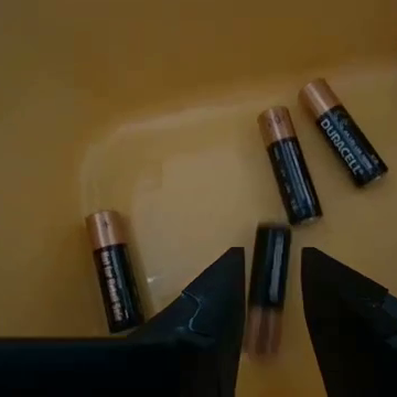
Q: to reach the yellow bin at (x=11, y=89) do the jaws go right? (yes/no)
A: no
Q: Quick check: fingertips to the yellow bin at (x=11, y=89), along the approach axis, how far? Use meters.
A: 0.029 meters
